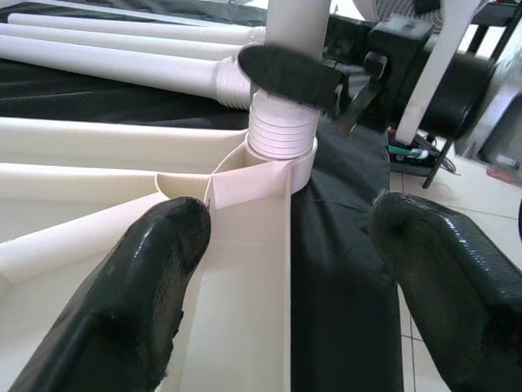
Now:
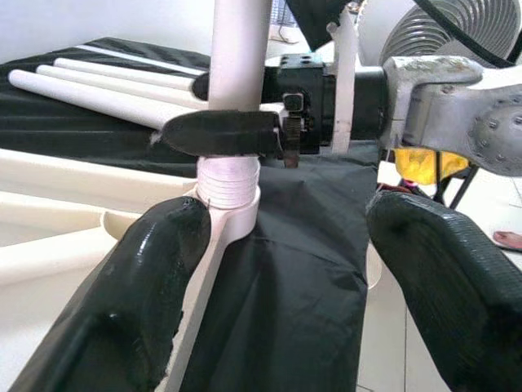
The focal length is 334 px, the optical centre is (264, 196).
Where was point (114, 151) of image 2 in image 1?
[92, 109]
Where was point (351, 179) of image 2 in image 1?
hidden
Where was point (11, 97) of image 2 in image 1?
out of view
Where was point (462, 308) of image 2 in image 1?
on the gripper
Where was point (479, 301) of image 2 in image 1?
on the gripper
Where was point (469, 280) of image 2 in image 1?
on the gripper
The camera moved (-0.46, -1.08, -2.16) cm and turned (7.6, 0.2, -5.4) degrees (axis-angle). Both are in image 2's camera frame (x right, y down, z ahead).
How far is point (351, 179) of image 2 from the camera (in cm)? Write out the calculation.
In image 1: hidden, so can't triangulate
Depth by eye ≈ 43.1 cm
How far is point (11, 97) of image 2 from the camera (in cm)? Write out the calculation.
In image 1: out of view, so can't triangulate
Depth by eye ≈ 49.5 cm
